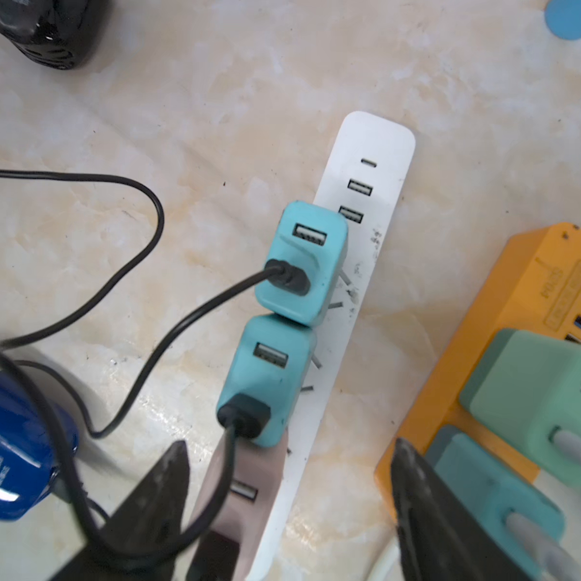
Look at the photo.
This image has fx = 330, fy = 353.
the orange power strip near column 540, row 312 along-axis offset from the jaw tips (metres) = 0.07
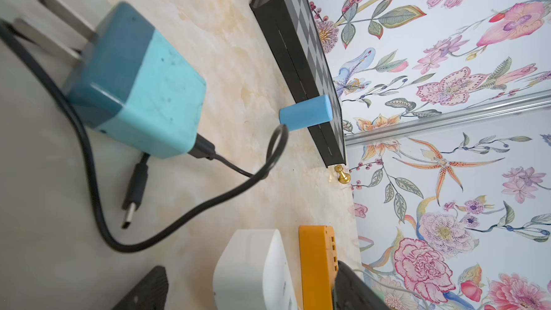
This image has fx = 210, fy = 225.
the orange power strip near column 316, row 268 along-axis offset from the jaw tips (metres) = 0.09
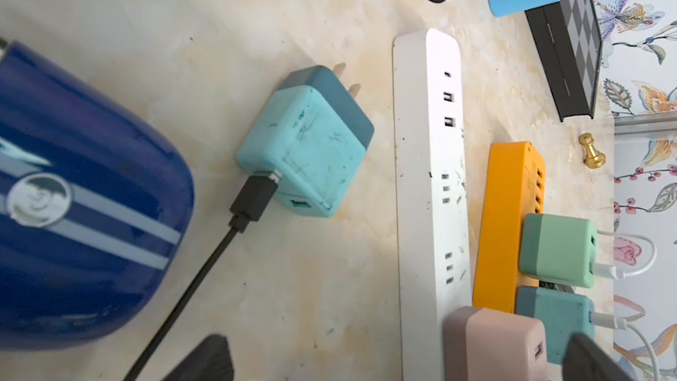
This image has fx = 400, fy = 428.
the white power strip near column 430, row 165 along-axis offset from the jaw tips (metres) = 0.13
